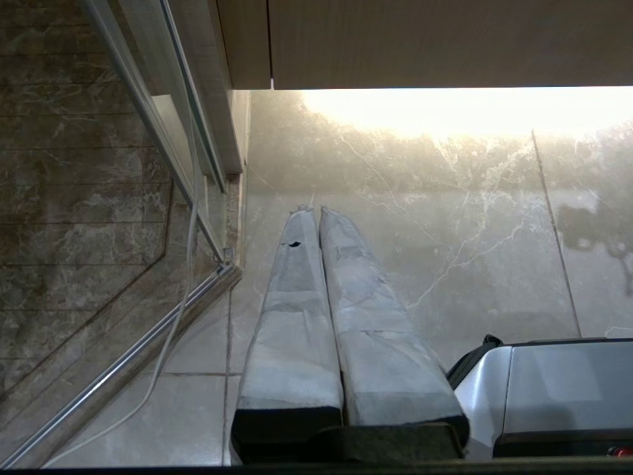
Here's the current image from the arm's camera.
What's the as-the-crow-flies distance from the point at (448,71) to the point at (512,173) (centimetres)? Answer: 31.6 cm.
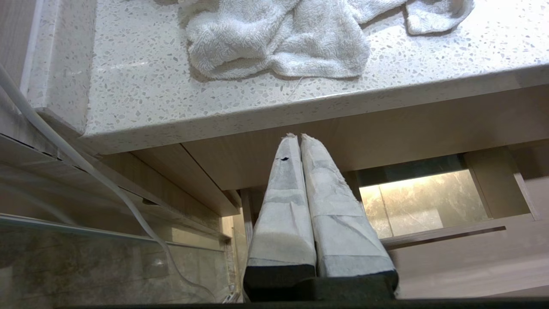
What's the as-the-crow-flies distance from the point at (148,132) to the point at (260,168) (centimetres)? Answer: 24.9 cm.
